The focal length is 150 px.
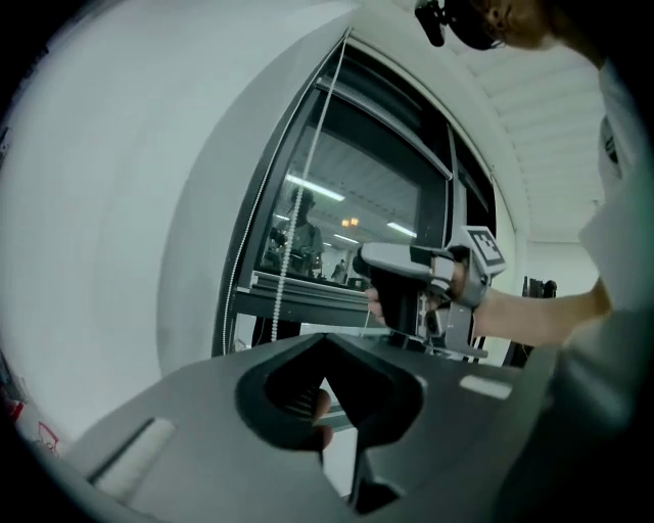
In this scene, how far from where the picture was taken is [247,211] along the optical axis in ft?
1.100

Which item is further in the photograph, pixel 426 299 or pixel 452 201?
pixel 452 201

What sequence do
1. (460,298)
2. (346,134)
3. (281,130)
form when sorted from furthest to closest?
1. (346,134)
2. (281,130)
3. (460,298)

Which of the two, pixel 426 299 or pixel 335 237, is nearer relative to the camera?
pixel 426 299

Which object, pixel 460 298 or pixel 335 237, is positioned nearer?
pixel 460 298

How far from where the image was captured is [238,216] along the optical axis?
32.7 centimetres

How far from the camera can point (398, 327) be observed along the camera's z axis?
6.21 inches

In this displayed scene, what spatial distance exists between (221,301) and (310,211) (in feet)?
1.133

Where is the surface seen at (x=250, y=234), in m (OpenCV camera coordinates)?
(-0.186, -0.063, 0.353)

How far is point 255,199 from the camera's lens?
0.344 meters

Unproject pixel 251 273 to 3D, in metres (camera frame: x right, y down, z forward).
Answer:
(-0.185, 0.033, 0.358)

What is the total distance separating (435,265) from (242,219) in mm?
378

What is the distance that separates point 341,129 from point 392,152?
242 mm

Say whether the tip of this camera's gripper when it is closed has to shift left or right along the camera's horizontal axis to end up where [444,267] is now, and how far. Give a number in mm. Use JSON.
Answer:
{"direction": "right", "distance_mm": 107}

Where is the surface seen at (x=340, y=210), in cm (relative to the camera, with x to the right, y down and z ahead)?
(4.7, -16.2, 49.0)

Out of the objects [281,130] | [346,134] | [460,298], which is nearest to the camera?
[460,298]

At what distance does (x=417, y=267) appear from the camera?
0.137 m

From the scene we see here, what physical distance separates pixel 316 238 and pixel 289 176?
0.647ft

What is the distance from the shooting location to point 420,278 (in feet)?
0.453

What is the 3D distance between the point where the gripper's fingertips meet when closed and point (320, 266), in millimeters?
348

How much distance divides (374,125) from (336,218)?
437 millimetres

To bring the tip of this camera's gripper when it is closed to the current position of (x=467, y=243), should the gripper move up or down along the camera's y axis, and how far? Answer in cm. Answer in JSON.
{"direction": "up", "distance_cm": 7.1}

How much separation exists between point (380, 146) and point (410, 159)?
0.169 metres

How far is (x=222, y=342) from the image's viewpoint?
0.334 m

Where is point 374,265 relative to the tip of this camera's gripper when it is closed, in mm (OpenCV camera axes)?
(42, -48, 46)

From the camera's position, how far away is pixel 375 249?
0.529 feet

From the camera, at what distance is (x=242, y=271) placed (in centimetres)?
35.0
